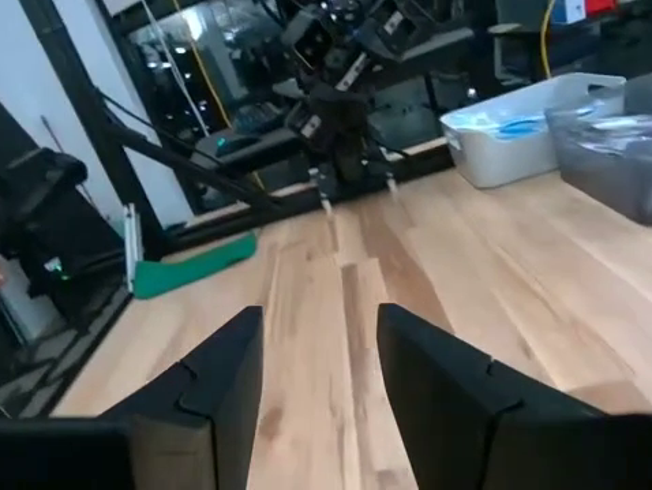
Question: How far is the gray bin located at [648, 176] from the end effector fingertips?
Answer: 40.9 cm.

